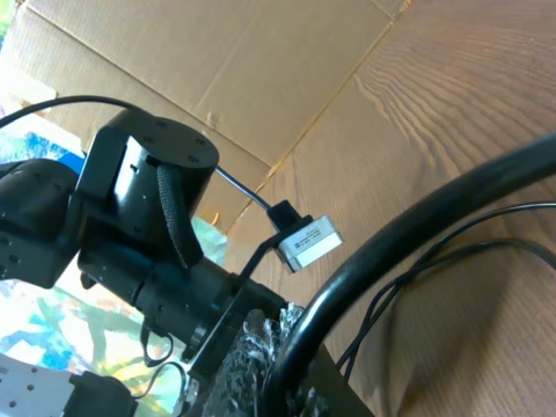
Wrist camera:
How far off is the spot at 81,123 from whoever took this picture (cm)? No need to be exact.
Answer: 80
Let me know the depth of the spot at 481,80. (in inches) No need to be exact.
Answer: 15
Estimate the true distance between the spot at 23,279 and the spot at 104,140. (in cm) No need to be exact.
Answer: 10
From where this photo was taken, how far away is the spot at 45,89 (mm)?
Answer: 781
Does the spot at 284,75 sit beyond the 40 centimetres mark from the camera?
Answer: yep
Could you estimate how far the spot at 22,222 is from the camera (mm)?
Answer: 212
